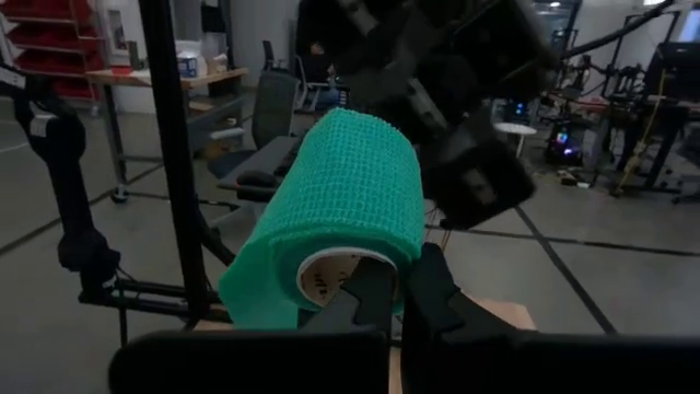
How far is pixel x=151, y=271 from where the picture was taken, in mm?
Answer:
2058 millimeters
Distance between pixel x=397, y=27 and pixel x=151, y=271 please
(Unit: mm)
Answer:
2272 millimeters
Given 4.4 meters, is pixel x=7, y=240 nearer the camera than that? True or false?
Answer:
true
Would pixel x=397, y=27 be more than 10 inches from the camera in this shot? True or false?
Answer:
false
